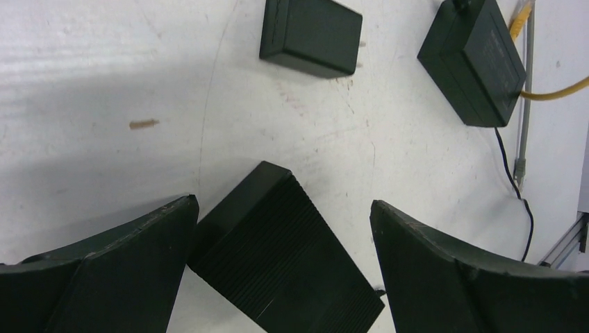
Operator: With pixel columns counted from the left edge, is the black power adapter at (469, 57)'s column minus the centre column negative or positive?
Robot: positive
Operator: Pushing the black power adapter rightward: does that bring it nearer the image centre?
Robot: no
